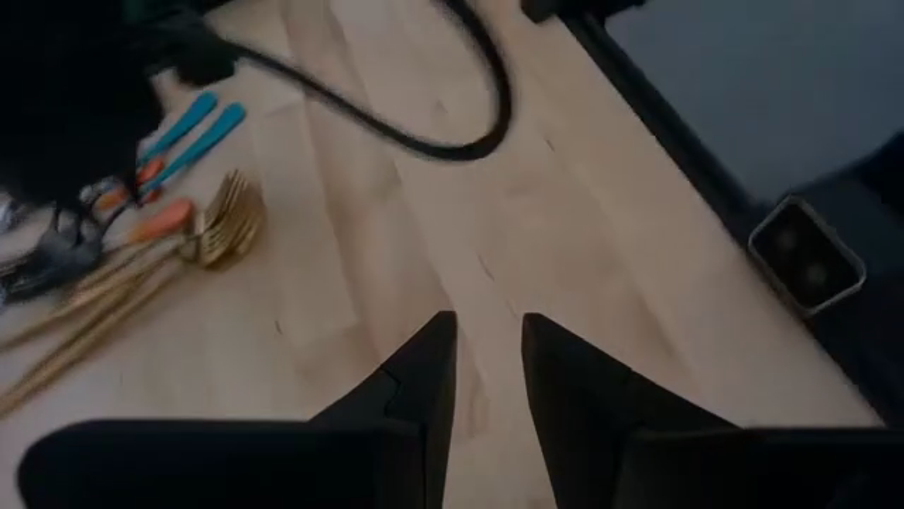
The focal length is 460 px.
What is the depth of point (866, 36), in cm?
27.3
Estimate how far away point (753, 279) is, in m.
0.224
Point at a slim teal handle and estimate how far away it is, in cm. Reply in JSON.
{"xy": [230, 119], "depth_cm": 34.7}
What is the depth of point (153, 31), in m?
0.202
